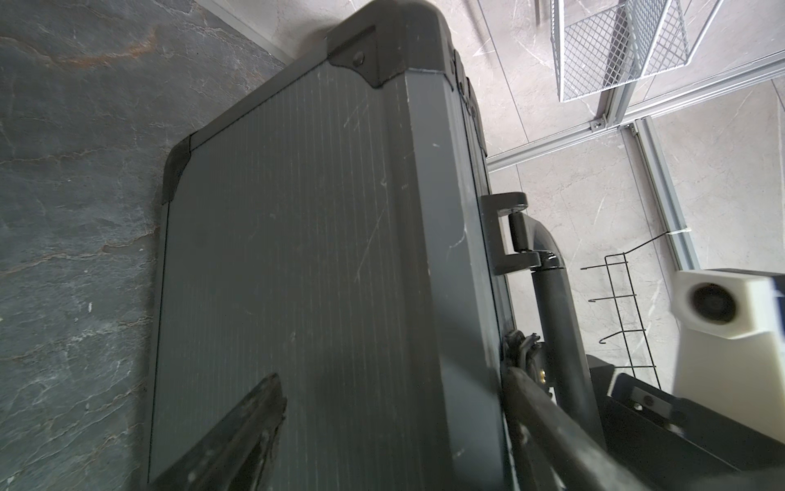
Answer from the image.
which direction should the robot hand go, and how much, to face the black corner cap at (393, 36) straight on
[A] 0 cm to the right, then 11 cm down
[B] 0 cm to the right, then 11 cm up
B
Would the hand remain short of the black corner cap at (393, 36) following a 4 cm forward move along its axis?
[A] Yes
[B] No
A
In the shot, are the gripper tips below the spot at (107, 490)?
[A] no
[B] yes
A
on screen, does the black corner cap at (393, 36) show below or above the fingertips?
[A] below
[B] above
B
